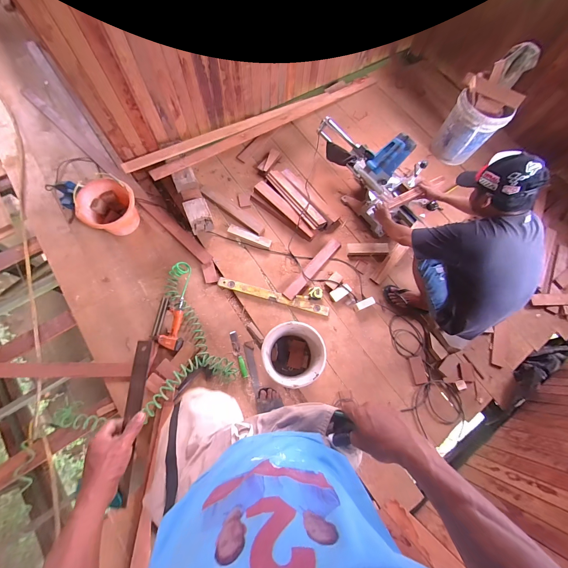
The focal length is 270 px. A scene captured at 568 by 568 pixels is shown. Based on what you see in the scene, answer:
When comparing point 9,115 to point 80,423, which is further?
point 9,115

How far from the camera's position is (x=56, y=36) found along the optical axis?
912mm

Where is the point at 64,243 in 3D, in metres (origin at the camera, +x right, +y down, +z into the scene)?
(-1.220, -0.226, 1.478)

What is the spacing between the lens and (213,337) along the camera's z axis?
1.377 m

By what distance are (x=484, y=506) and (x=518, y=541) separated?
0.037 m

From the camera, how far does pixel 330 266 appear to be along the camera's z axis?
1504mm

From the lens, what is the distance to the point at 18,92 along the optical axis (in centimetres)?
168.1

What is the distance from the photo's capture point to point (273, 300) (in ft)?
4.667

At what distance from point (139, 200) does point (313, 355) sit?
4.241ft

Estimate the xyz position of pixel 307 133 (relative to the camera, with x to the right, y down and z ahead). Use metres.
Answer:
(0.149, -0.941, 1.661)

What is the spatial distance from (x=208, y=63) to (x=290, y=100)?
1.955 feet

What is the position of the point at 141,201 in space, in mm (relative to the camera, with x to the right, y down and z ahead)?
(-816, -471, 1526)

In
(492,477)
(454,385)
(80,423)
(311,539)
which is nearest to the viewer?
(311,539)

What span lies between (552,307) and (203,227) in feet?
6.105

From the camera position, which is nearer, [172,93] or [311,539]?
[311,539]

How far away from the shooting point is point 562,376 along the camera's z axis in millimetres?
1312

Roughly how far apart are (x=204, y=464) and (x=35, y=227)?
173.2 centimetres

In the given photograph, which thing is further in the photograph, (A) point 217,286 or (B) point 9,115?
(B) point 9,115

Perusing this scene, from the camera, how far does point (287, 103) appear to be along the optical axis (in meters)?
1.728

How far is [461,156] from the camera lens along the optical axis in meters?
1.475

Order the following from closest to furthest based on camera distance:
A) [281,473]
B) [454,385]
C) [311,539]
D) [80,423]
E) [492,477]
1. [311,539]
2. [281,473]
3. [492,477]
4. [80,423]
5. [454,385]

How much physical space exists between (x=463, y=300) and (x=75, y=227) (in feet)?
6.499

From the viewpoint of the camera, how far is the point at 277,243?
4.985 ft
